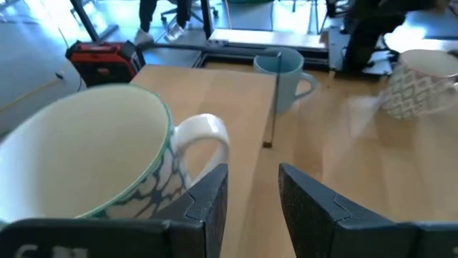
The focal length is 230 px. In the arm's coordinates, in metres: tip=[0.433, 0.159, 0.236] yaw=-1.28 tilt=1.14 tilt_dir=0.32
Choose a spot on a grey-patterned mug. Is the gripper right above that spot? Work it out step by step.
Grey-patterned mug: pixel (418, 94)
Spot straight below the gripper: below the image
Gap right in the image ≈ 0.288 m
Gap up in the image ≈ 0.247 m
Image right, in the arm's axes = (cos(yaw), sin(yaw)) = (cos(-1.28), sin(-1.28)) = (0.287, -0.958)
Image up, in the arm's axes = (-sin(yaw), cos(yaw)) = (0.958, 0.287)
Move = gap right * image right + gap up * image up = 0.288 * (0.287, -0.958) + 0.247 * (0.958, 0.287) = (0.319, -0.205) m
Target = tip + move = (0.433, 0.159) + (0.319, -0.205) = (0.752, -0.046) m
Length of the move = sqrt(0.319^2 + (-0.205)^2) = 0.379 m
Lined up (within 0.02 m)? 0.379 >= 0.02, so no
